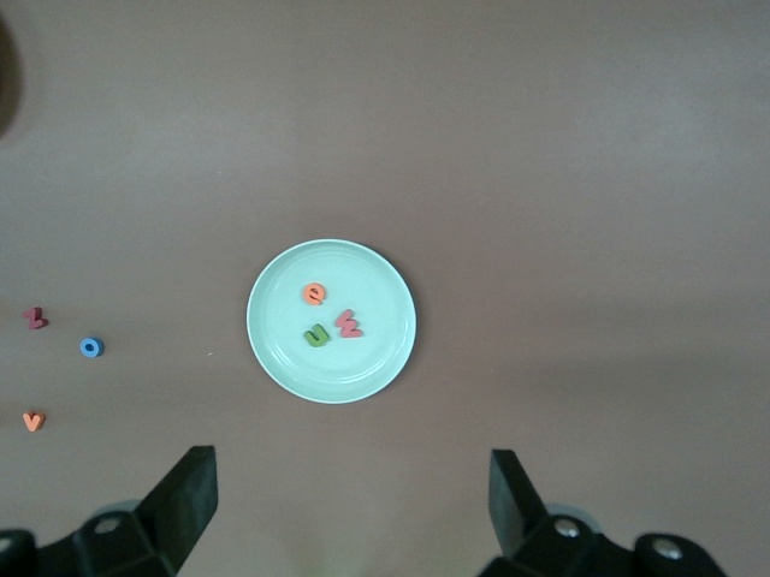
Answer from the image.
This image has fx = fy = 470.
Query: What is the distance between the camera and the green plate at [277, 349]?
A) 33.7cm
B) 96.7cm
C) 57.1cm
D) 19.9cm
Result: C
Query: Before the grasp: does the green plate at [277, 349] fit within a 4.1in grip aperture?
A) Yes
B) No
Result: B
